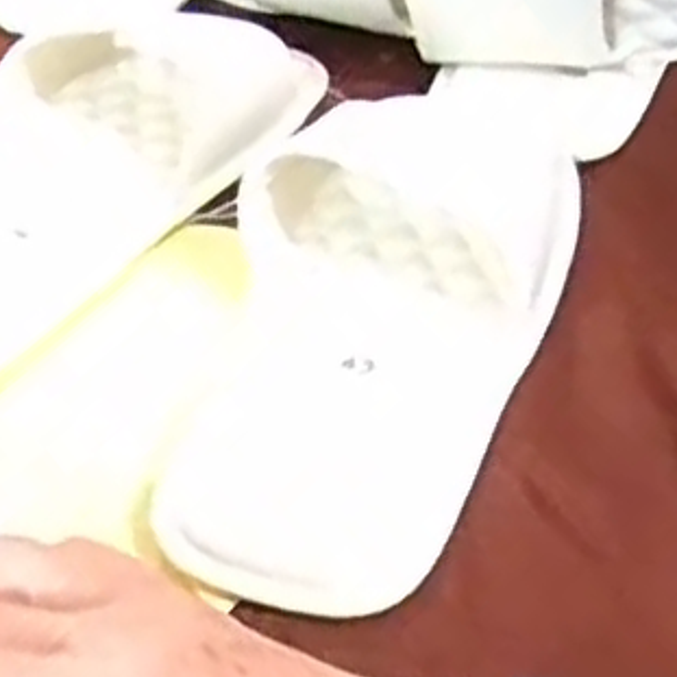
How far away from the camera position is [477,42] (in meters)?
0.512

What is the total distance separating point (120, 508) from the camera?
353 mm

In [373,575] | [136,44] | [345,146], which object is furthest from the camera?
[136,44]

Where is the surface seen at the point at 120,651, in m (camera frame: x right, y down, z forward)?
(-0.041, 0.059, 0.253)

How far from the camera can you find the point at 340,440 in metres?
0.370

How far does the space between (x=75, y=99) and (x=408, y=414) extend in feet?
0.714

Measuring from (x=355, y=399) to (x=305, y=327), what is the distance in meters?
0.039

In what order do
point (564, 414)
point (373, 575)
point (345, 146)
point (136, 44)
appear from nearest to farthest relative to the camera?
point (373, 575)
point (564, 414)
point (345, 146)
point (136, 44)

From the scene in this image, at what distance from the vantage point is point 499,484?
1.198 ft

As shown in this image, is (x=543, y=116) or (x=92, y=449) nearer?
(x=92, y=449)

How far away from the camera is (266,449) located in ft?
1.206

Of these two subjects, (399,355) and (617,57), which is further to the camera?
(617,57)

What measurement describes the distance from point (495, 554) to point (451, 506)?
17 mm

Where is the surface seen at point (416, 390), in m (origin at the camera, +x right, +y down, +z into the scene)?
(0.023, 0.015, 0.383)

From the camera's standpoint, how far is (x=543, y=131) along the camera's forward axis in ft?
1.622

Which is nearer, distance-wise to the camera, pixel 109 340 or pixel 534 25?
pixel 109 340

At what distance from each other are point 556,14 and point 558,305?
0.141 meters

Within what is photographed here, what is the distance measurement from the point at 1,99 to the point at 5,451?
18.0 cm

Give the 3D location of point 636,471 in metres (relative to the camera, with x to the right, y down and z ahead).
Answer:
(0.084, 0.037, 0.373)

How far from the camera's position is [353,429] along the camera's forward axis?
373 mm

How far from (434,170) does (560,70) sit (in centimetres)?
9.0

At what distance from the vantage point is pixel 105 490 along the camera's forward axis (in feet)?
1.170

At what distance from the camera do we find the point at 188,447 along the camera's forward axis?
0.369 meters
